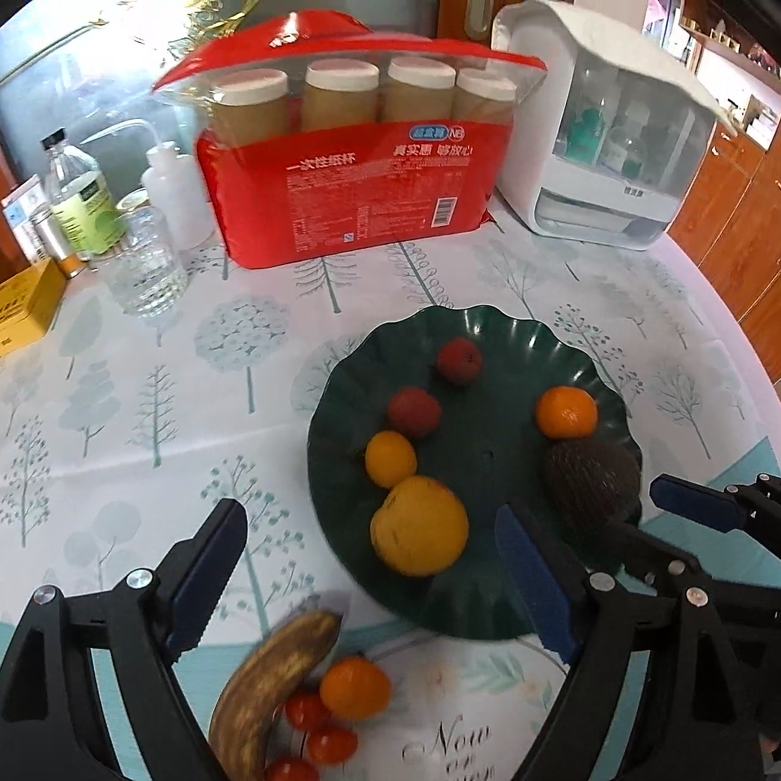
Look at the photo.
Q: Edge to edge, how wide is the dark red fruit at column 460, row 359? Round it.
A: 3cm.
Q: How far does the yellow fruit at column 420, row 527 lie from the point of view of this shot? Round it.
A: 18cm.
Q: Determine whether the banana at column 273, row 671 or the dark red fruit at column 460, row 359 is closer to the camera.
A: The banana.
